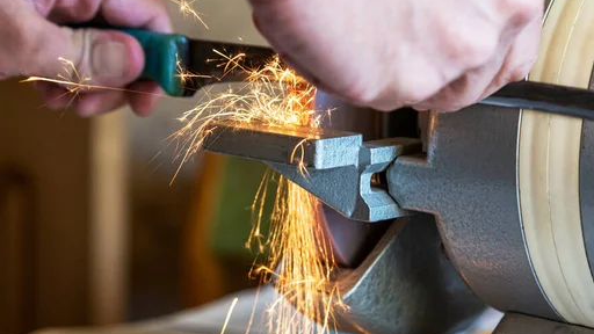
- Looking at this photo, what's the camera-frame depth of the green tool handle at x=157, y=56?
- 38.7in
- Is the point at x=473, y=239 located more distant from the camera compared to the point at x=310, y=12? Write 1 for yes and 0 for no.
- 1
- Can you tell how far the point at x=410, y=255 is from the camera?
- 34.6in
